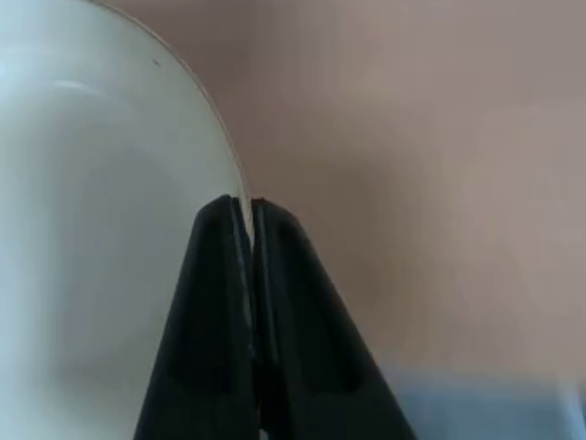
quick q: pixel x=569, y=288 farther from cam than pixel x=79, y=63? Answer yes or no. yes
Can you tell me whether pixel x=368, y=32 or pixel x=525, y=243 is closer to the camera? It looks like pixel x=525, y=243 is nearer.
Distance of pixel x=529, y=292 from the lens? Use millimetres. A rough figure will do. Looks like 186 millimetres.
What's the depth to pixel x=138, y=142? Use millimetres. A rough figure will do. About 156 millimetres from the camera.
